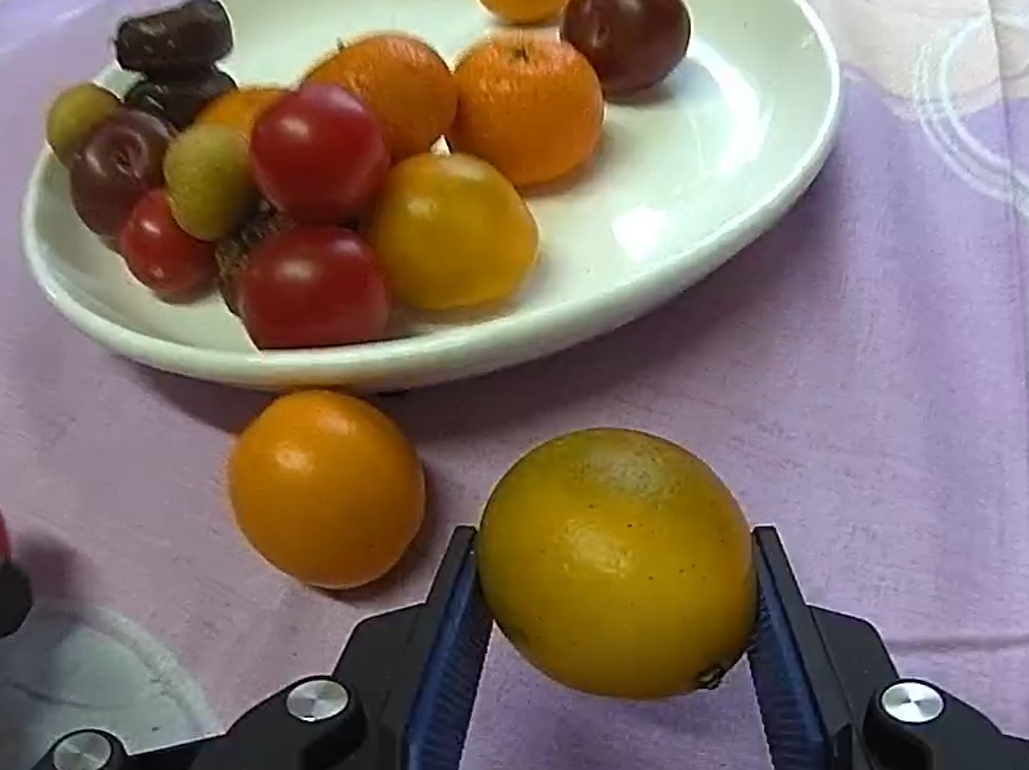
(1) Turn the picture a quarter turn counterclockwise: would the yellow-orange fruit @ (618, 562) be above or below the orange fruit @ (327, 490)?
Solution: above
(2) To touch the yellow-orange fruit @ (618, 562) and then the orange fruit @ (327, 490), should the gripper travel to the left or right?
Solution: left
